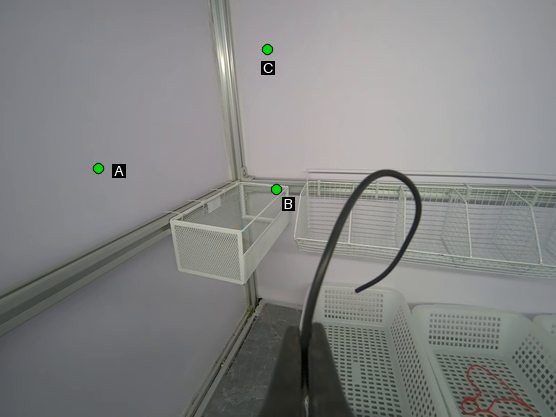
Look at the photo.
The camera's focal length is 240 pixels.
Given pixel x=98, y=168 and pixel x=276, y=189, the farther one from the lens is pixel x=276, y=189.
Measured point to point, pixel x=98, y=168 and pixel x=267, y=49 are 17.1 inches apart.
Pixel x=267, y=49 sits 22.4 inches from the camera.
